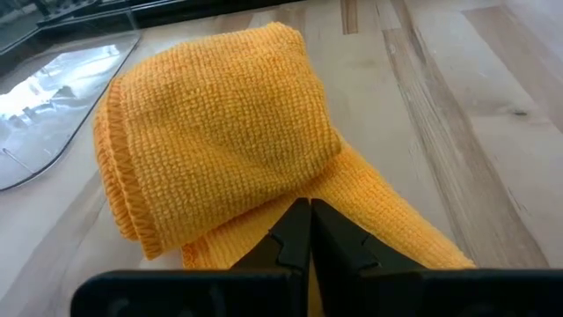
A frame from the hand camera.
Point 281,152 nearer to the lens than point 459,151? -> yes
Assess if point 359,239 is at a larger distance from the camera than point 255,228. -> no
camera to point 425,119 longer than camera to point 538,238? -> yes
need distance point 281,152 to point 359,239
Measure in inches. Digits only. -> 1.6
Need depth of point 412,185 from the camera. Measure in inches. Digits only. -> 4.6
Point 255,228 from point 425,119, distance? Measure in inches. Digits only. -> 3.9
